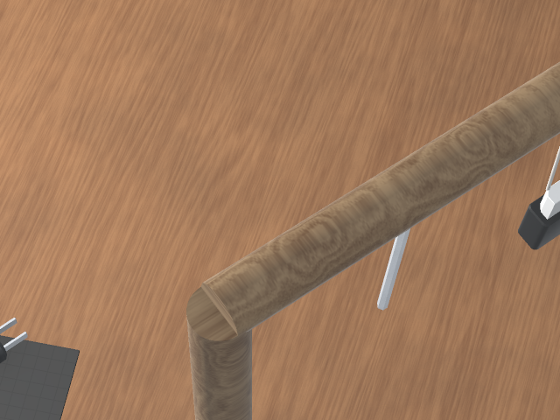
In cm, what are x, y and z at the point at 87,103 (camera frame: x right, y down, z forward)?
(-13.7, -7.6, 113.2)

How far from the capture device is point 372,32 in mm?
1166

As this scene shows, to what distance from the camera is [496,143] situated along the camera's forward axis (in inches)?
23.60

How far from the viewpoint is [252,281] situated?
0.568m

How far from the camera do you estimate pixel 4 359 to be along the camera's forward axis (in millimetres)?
1026

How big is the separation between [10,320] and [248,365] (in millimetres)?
459

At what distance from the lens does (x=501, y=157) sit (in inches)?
23.68

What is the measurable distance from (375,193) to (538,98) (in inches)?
3.00

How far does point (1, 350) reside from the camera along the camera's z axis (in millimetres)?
1018

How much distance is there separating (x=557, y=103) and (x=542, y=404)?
1.489 ft

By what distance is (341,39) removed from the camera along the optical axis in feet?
3.814

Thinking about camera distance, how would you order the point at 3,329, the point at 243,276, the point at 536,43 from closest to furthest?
the point at 243,276 → the point at 3,329 → the point at 536,43

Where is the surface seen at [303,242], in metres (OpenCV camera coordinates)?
(0.008, 0.012, 0.576)

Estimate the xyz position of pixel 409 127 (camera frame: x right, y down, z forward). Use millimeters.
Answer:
(92, -59, 1127)

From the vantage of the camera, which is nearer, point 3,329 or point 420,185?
point 420,185

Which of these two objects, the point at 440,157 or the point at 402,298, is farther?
the point at 402,298

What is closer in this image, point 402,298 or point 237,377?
point 237,377

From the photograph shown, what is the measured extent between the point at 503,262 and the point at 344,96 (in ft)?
0.555

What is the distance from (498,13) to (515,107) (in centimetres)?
58.5

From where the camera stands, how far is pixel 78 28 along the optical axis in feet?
3.818

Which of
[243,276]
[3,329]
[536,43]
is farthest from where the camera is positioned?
[536,43]

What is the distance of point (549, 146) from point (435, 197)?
547 millimetres

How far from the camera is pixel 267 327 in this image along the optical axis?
104.9cm
